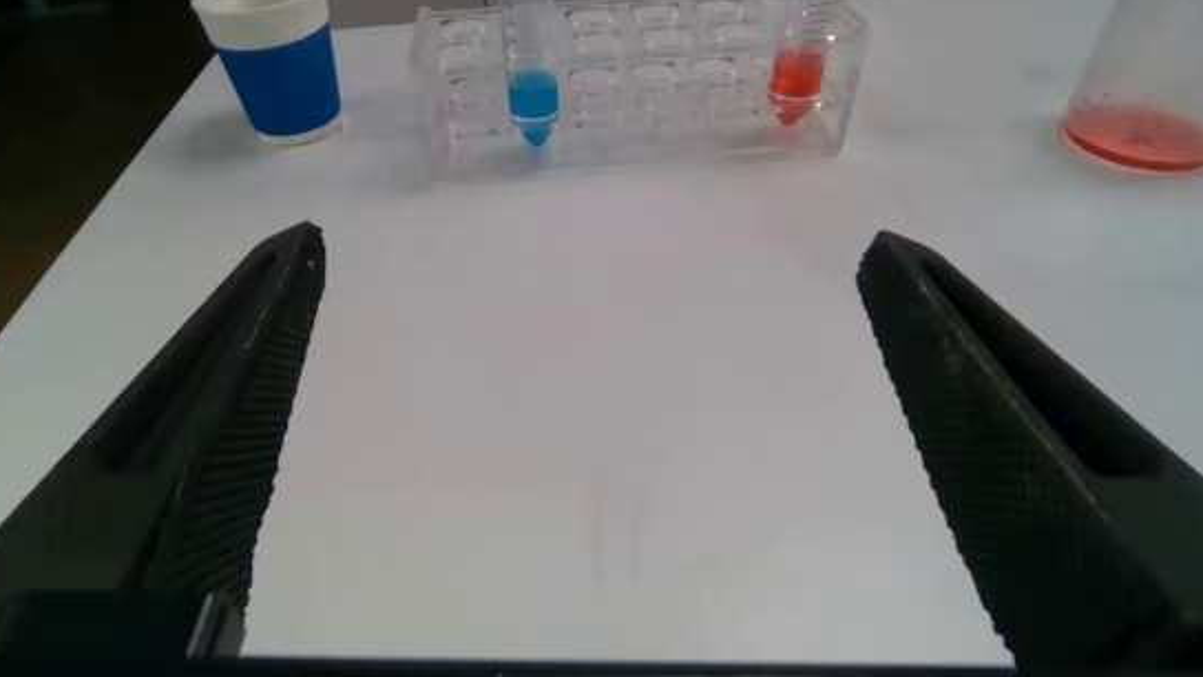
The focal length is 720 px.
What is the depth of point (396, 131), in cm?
46.5
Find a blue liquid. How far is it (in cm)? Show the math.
Position in the image: (534, 102)
Edges: (534, 71), (534, 144)
Size in the image = 144 - 71 = 73 px
Real size: about 4.1 cm
Distance = focal length * real size / size in the image = 720 * 4.1 / 73 = 40.4 cm
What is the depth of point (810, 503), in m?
0.25
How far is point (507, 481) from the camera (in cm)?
26.3
